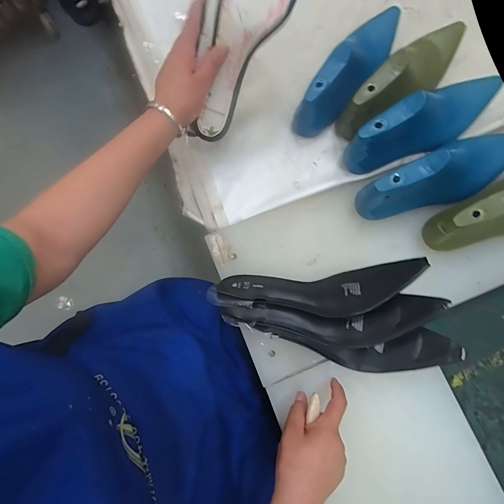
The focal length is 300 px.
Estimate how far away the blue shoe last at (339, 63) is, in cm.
50.2
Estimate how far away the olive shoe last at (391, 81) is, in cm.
49.3
